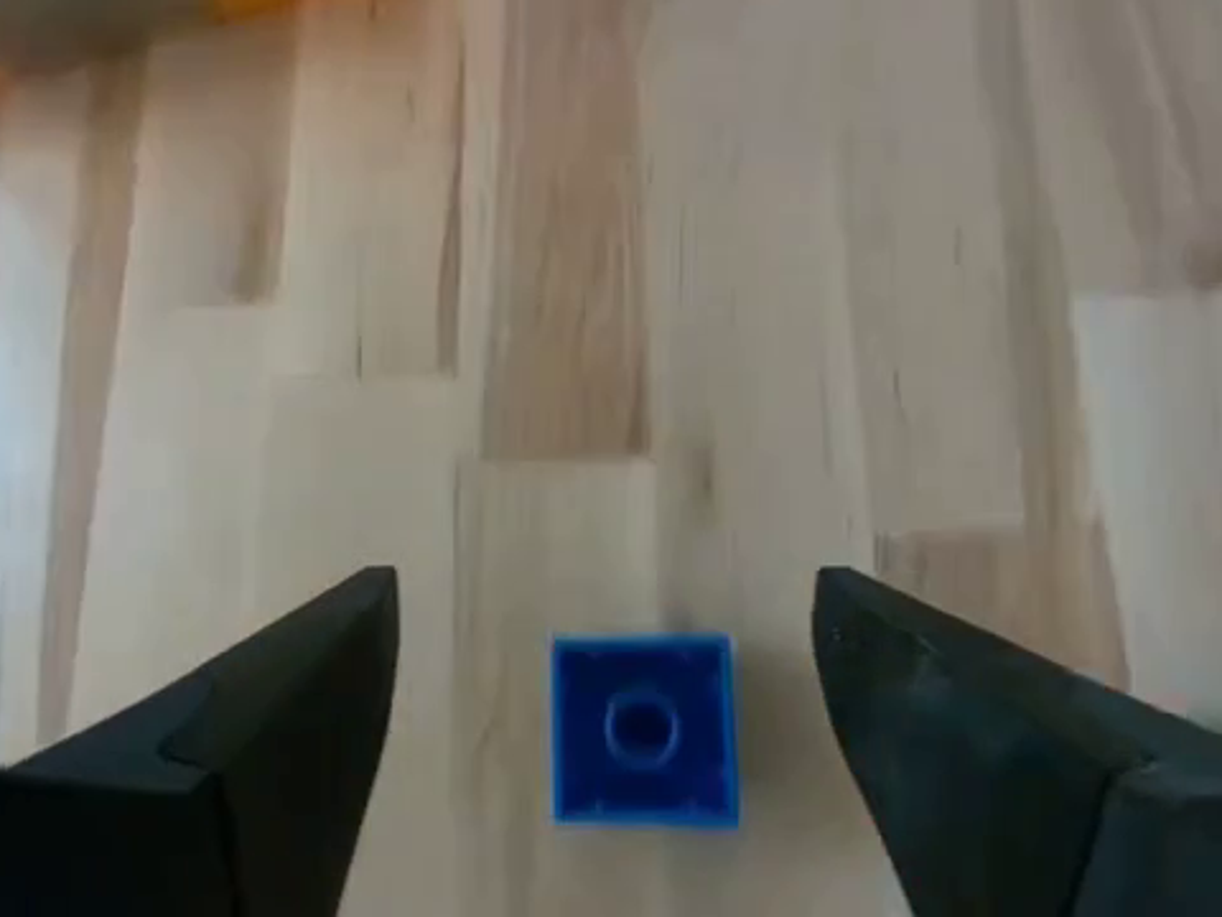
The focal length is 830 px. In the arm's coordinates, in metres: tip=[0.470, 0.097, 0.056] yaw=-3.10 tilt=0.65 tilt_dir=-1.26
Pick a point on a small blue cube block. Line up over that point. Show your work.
Small blue cube block: pixel (642, 729)
Going straight down, the gripper lands at: (643, 631)
Gap right in the image ~ -0.001 m
Gap up in the image ~ -0.017 m
Image right, in the arm's axes = (cos(yaw), sin(yaw)) = (cos(-3.10), sin(-3.10)) = (-0.999, -0.042)
Image up, in the arm's axes = (-sin(yaw), cos(yaw)) = (0.042, -0.999)
Move = gap right * image right + gap up * image up = -0.001 * (-0.999, -0.042) + (-0.017) * (0.042, -0.999) = (0.000, 0.017) m
Target = tip + move = (0.470, 0.097) + (0.000, 0.017) = (0.470, 0.114) m
Distance to move = sqrt(0.000**2 + 0.017**2) = 0.017 m
Lined up already (within 0.02 m)? 0.017 < 0.02, so yes
